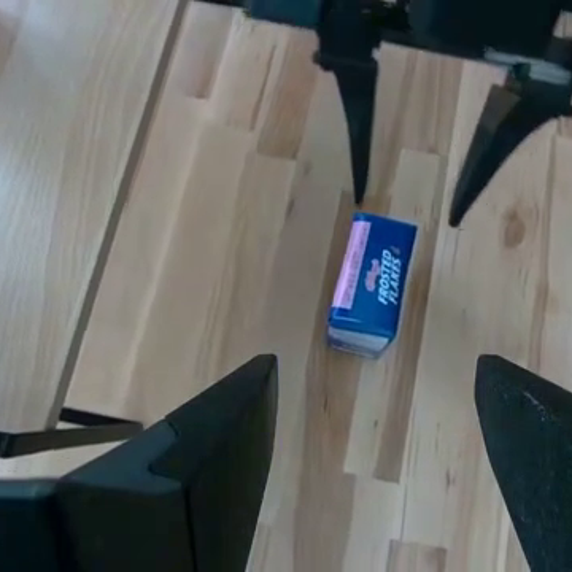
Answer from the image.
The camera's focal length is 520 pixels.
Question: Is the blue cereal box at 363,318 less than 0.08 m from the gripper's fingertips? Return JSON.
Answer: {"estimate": false}

